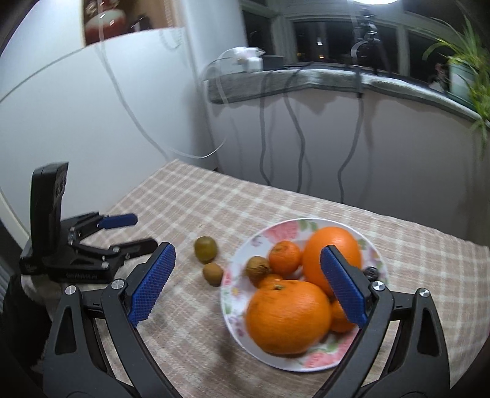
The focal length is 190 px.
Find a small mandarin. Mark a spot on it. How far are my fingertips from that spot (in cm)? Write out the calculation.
Where the fingertips would meet: pixel (248, 245), depth: about 12.9 cm
Small mandarin: pixel (284, 257), depth: about 18.5 cm
Ahead = object depth - fingertip depth = 18.5 - 12.9 = 5.6 cm
Right of the fingertips: about 3.8 cm
Down from the fingertips: about 2.9 cm
Straight-line distance = sqrt(ahead^2 + right^2 + down^2) = sqrt(5.6^2 + 3.8^2 + 2.9^2) = 7.4 cm
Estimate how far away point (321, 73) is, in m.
0.313
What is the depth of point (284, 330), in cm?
10.4
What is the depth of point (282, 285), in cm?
14.2
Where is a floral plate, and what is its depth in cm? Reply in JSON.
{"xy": [265, 234], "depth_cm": 22.6}
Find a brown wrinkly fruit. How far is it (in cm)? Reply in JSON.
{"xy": [258, 267], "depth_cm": 18.0}
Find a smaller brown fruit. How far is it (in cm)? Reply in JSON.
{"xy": [212, 273], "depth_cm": 20.7}
